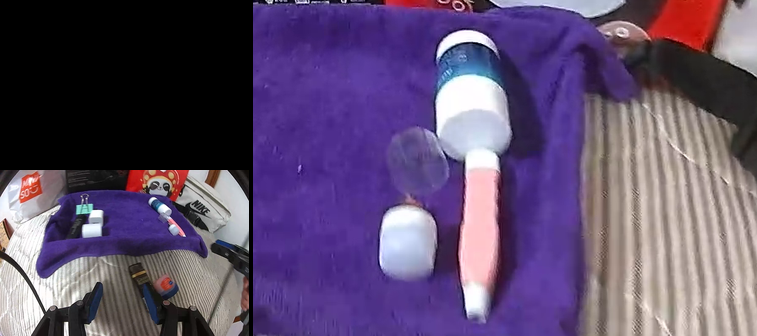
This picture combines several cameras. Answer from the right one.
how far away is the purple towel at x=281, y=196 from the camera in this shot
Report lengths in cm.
Roughly 25.2 centimeters from the viewpoint.
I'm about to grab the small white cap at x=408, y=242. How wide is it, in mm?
Best guess: 23 millimeters.
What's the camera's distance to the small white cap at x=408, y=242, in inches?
I'd say 8.2 inches.
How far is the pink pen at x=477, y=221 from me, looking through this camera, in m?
Roughly 0.223 meters from the viewpoint.
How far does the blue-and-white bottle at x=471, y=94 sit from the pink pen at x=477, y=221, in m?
Straight line: 0.064 meters.
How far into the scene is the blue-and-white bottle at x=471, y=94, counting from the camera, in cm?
The camera is 24.1 centimeters from the blue-and-white bottle at x=471, y=94.
